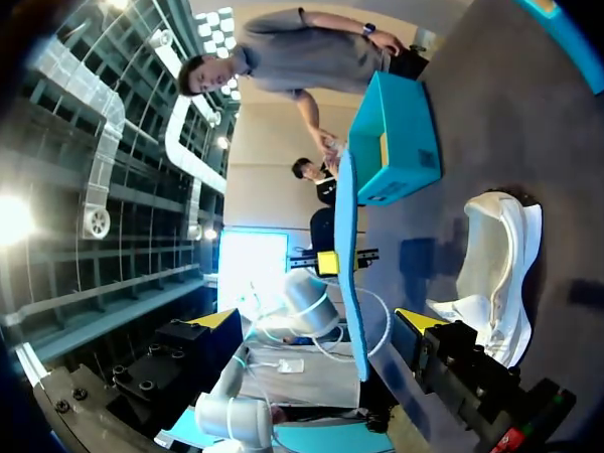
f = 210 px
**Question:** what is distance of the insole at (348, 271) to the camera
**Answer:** approx. 0.19m

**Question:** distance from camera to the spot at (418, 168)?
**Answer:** approx. 0.40m

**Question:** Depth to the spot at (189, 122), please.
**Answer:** approx. 4.64m

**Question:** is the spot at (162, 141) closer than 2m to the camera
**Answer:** nope

